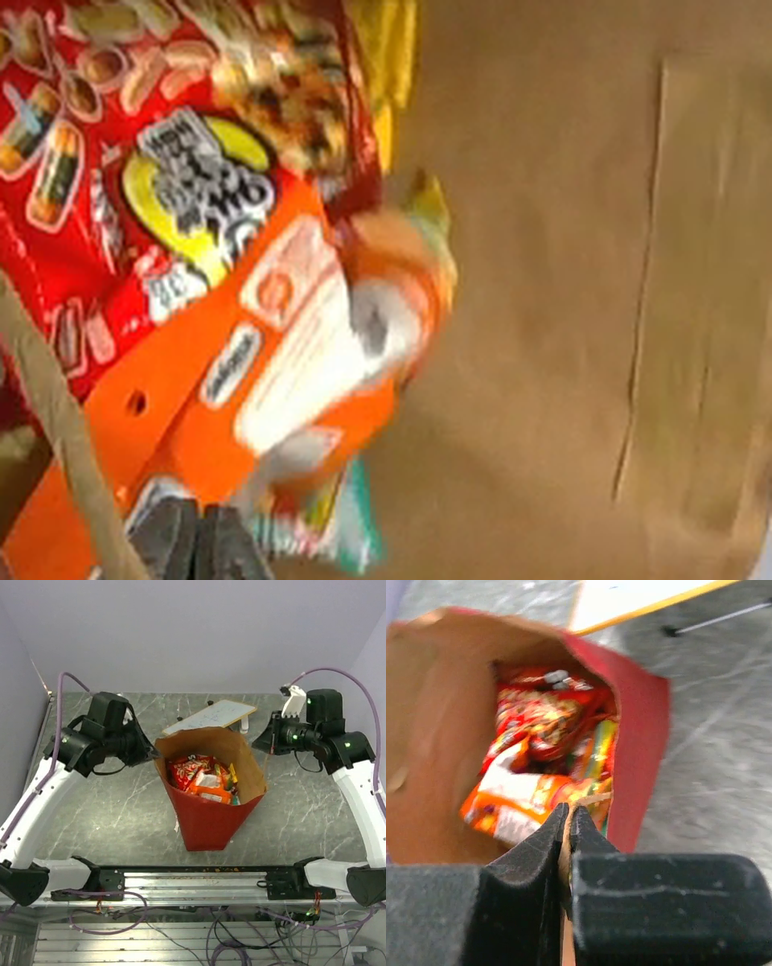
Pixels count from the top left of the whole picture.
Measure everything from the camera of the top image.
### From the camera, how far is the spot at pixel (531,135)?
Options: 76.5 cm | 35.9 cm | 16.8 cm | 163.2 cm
35.9 cm

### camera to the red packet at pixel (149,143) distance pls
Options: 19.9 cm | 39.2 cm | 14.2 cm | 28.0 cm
28.0 cm

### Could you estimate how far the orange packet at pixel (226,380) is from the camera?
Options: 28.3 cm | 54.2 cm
28.3 cm

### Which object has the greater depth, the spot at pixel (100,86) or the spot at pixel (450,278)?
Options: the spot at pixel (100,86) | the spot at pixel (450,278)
the spot at pixel (450,278)

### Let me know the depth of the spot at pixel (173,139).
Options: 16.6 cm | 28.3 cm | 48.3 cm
28.3 cm

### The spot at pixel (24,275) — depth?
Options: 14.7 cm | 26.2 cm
26.2 cm

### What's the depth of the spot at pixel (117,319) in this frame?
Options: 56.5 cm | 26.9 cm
26.9 cm

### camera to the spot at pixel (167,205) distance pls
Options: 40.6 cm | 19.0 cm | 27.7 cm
27.7 cm

